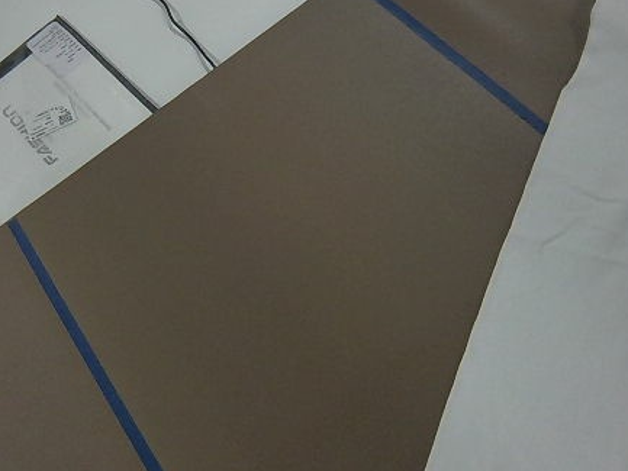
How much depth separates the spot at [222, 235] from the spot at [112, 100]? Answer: 20.9 centimetres
